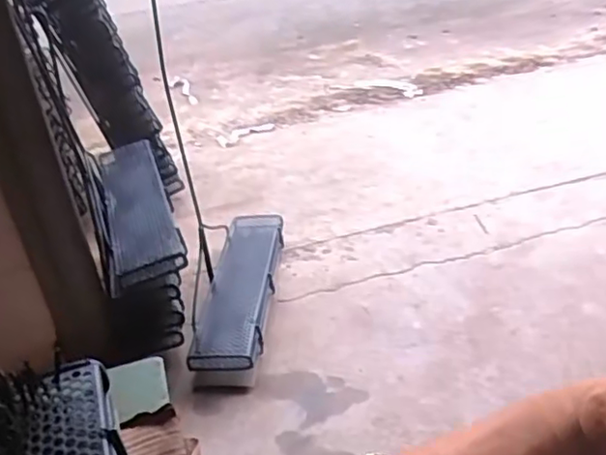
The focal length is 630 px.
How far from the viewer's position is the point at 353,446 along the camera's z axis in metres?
1.297

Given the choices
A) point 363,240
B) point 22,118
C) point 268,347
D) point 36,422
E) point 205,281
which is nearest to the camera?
point 36,422

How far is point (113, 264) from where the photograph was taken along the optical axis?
4.470 ft

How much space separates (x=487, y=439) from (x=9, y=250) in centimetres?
132.5

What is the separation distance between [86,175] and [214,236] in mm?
503

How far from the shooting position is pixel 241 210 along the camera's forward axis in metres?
2.241

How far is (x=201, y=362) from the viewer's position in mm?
1448

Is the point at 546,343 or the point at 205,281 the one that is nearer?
the point at 546,343

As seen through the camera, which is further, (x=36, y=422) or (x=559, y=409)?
(x=36, y=422)

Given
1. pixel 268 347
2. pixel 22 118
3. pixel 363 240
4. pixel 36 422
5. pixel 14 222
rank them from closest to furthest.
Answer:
1. pixel 36 422
2. pixel 22 118
3. pixel 14 222
4. pixel 268 347
5. pixel 363 240

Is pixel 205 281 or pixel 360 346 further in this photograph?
pixel 205 281

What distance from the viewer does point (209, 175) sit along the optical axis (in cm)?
254.1

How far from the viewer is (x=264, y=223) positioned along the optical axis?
1.969m

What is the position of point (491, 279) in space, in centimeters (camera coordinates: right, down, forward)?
(50.2, 13.8, 170.4)

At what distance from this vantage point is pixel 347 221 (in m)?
2.113

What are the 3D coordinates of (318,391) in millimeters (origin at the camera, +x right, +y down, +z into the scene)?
(34, 368, 1421)

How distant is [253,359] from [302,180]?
1.144 meters

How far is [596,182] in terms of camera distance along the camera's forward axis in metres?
2.077

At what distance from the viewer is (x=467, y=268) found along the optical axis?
1742mm

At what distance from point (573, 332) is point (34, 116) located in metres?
1.280

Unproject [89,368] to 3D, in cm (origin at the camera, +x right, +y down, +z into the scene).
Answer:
(-18.9, 12.5, 55.5)

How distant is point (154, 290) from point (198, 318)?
0.222 meters

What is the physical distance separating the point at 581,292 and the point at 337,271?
2.066 feet
